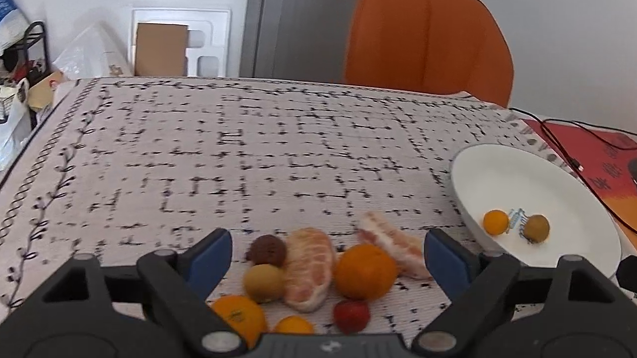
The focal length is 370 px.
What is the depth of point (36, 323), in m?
0.051
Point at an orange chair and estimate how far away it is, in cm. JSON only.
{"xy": [427, 39], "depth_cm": 84.8}
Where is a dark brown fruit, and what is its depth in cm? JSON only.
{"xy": [266, 250], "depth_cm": 24.0}
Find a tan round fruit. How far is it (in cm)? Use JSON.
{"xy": [264, 282], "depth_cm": 21.8}
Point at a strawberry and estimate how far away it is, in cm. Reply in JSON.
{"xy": [351, 314], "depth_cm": 21.0}
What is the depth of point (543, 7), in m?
1.050
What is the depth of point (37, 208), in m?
0.231
